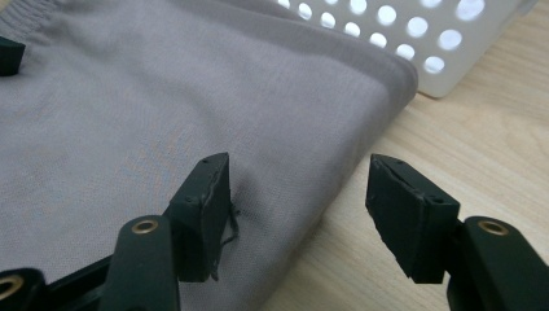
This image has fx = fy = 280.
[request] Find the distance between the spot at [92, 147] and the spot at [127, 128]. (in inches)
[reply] 0.6 inches
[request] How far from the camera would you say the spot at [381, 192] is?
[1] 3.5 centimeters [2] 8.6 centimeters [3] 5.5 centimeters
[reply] 2
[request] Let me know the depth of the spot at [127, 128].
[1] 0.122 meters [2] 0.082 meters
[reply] 1
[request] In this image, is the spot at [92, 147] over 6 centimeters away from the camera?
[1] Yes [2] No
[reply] 1
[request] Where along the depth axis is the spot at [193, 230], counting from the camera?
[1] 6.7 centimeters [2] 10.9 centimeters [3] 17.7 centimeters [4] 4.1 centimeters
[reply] 1
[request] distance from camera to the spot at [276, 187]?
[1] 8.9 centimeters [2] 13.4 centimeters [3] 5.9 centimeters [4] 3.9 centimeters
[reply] 1
